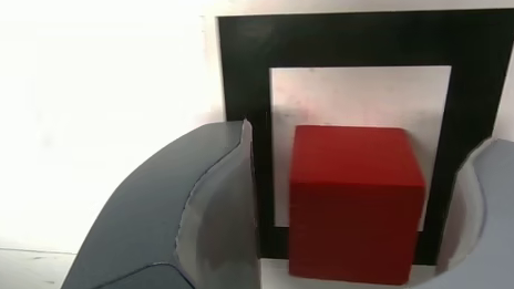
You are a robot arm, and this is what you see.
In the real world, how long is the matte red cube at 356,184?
Around 5.4cm
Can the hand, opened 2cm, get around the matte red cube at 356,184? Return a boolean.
False
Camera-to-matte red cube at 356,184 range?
Around 12.4cm
